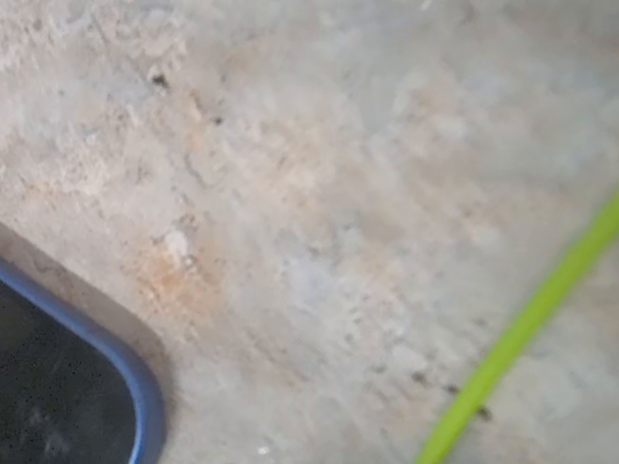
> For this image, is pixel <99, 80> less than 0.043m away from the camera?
no
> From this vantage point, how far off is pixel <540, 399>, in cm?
8.3cm
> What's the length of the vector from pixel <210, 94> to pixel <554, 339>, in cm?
5.2cm
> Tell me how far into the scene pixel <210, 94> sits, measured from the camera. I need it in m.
0.097m
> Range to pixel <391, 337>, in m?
0.087m
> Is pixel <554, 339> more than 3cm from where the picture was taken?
yes
